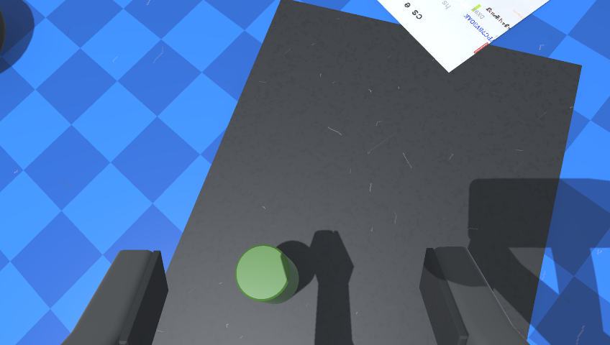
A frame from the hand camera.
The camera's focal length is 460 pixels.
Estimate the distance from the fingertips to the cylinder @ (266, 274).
106 millimeters away.
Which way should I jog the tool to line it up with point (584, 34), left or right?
The answer is right.
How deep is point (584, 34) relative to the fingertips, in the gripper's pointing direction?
Still 200 millimeters.
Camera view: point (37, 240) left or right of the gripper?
It's left for point (37, 240).
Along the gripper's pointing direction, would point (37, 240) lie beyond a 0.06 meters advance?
Yes.
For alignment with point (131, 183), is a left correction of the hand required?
Yes.
